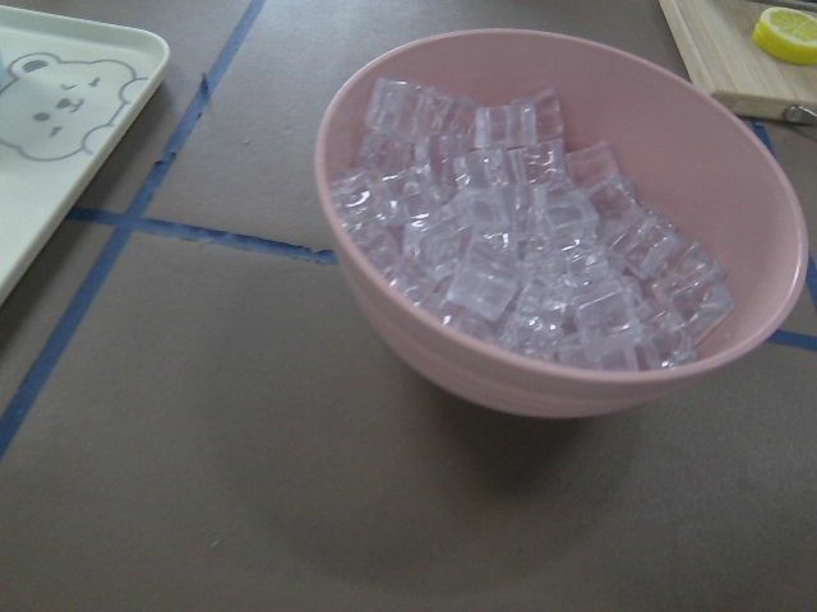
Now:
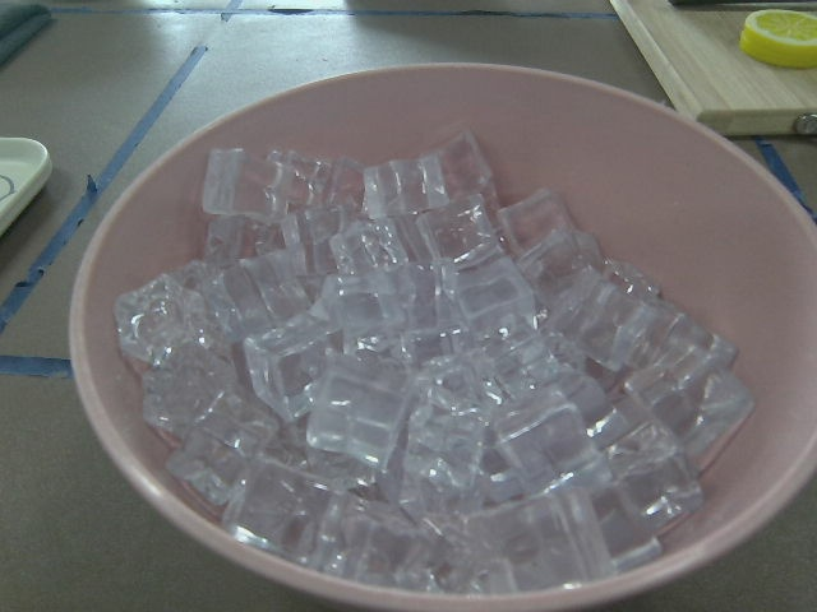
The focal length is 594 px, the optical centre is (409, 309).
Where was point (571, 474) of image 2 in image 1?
[617, 335]
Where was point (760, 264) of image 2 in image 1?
[753, 216]
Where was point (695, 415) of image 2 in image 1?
[694, 311]
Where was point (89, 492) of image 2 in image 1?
[248, 326]
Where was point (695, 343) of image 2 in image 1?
[703, 263]
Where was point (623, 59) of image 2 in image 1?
[654, 31]
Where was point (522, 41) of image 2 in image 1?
[569, 0]
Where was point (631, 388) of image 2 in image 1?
[658, 288]
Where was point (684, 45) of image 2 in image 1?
[708, 28]
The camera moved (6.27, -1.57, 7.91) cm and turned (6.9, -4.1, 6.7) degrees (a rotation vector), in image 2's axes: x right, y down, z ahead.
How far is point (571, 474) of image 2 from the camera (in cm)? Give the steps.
Match in image 1: (617, 335)
Lens distortion: small
Corrected for the turn = (617, 335) rotated by (-6.9, 4.1, -6.7) degrees = (674, 381)
Disparity in x = 674 - 571 = 103 px
Pixels from centre = 674 - 409 = 265 px
Depth = (focal length · move right - pixels from centre · move ahead) / disparity = (594 · 6.27 - 265 · 7.91) / 103 = (3724.38 - 2096.15) / 103 = 1628.23 / 103 = 15.8 cm
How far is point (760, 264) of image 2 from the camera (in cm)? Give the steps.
Match in image 1: (753, 216)
Lens distortion: small
Corrected for the turn = (753, 216) rotated by (-6.9, 4.1, -6.7) degrees = (796, 243)
Disparity in x = 796 - 760 = 36 px
Pixels from centre = 796 - 409 = 387 px
Depth = (focal length · move right - pixels from centre · move ahead) / disparity = (594 · 6.27 - 387 · 7.91) / 36 = (3724.38 - 3061.17) / 36 = 663.21 / 36 = 18.4 cm
